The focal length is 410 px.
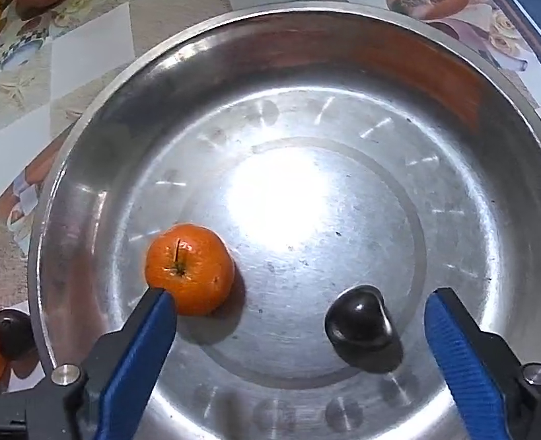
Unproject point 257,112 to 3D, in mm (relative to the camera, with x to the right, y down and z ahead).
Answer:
(-7, -55, 203)

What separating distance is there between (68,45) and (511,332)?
322 mm

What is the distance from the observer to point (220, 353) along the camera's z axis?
17.4 centimetres

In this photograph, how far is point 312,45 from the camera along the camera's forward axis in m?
0.190

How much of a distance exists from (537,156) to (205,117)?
162 millimetres

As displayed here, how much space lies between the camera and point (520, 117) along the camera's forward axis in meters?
0.145

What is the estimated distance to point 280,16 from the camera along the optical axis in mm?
184

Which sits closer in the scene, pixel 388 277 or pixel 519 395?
pixel 519 395

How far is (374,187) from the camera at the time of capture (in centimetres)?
18.3

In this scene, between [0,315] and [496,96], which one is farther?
[0,315]

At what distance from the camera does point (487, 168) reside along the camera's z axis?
166 millimetres

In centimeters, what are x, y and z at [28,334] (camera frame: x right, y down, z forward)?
(-12.7, 6.2, 17.9)

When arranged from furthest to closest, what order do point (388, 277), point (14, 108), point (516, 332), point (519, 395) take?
point (14, 108) → point (388, 277) → point (516, 332) → point (519, 395)

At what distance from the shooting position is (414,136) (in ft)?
0.605

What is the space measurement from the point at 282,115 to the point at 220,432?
0.508 feet

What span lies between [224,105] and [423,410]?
0.176m

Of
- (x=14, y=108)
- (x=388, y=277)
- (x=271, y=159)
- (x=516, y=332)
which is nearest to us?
(x=516, y=332)

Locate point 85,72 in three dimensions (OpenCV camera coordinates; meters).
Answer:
(-0.125, -0.095, 0.237)

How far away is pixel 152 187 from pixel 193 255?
0.202 feet

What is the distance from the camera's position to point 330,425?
0.512 ft

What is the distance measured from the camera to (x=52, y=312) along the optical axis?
0.163 m

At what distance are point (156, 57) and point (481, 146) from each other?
6.47 inches

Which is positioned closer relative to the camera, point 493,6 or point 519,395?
point 519,395
